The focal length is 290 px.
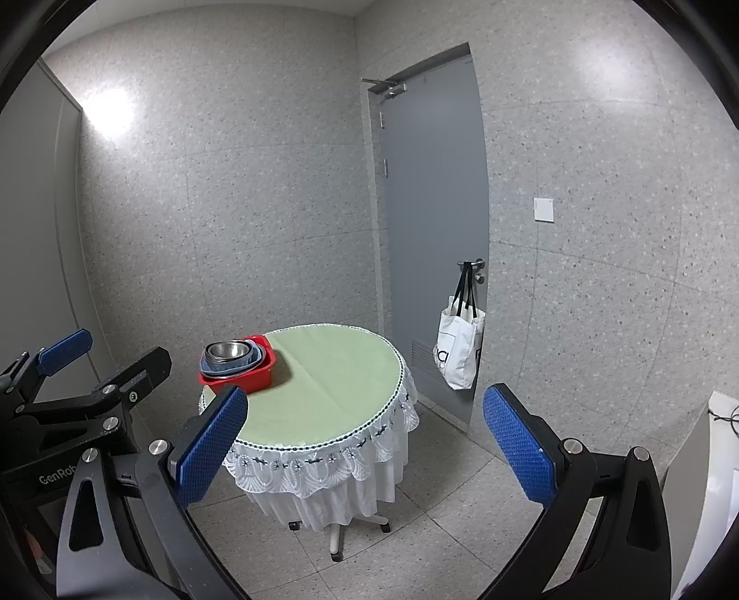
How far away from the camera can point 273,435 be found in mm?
491

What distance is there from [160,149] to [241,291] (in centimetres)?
85.1

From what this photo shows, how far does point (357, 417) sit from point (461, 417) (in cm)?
109.5

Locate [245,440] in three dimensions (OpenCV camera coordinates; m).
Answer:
(-0.227, 0.259, 0.476)

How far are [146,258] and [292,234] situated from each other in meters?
0.77

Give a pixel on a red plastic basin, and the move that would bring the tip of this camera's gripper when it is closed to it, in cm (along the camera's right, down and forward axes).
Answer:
[250,376], offset (-25.4, 12.2, 46.6)

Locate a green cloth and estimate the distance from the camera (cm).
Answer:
(333,383), 64.6 cm

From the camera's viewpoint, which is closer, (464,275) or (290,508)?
(290,508)

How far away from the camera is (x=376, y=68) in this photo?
1.18 m

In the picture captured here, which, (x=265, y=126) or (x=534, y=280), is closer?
(x=534, y=280)

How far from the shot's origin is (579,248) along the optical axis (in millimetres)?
691

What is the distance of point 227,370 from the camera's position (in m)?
0.58

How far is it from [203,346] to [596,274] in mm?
1716

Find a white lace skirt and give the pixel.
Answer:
(324,466)

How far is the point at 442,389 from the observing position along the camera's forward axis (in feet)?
4.96

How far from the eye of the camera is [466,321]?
1190mm

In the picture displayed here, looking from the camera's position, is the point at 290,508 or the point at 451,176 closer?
the point at 290,508

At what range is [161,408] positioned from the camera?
1246 mm

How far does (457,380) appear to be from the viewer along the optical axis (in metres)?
1.18

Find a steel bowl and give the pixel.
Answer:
(227, 350)

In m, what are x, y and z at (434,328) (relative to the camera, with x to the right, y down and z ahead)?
(0.387, 0.115, 1.491)
